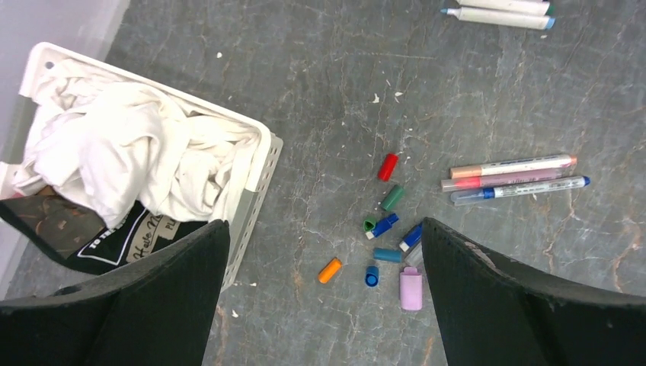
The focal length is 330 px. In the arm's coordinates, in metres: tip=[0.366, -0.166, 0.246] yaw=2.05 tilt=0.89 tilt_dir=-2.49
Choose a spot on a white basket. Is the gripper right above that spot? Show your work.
White basket: at (48, 53)
Going straight down, the gripper lands at: (369, 198)
Error right in the image ≈ -0.341 m
Error up in the image ≈ 0.164 m
Image right, in the arm's axes = (cos(yaw), sin(yaw)) = (cos(2.05), sin(2.05)) = (-0.461, 0.887)
Image up, in the arm's axes = (-sin(yaw), cos(yaw)) = (-0.887, -0.461)
Move = error right · image right + error up · image up = -0.341 · (-0.461, 0.887) + 0.164 · (-0.887, -0.461) = (0.012, -0.378) m
Goal = tip + move = (0.366, -0.166) + (0.012, -0.378) = (0.378, -0.544) m
Distance to move = √(0.012² + (-0.378)²) = 0.378 m
Lined up (within 0.02 m)? 0.378 ≥ 0.02, so no
